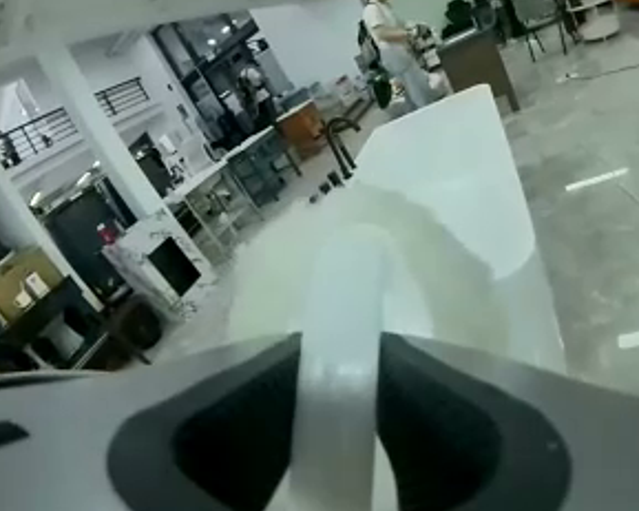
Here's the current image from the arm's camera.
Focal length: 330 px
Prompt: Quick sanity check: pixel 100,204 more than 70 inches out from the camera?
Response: Yes.

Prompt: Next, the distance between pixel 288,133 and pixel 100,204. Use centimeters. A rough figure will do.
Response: 286 centimeters.

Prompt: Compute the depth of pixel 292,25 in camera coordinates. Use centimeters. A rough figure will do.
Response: 520 centimeters.

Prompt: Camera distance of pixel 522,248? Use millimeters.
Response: 635 millimeters.

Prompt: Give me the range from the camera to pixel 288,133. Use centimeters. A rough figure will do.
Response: 476 centimeters.

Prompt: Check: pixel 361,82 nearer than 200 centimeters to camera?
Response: No.

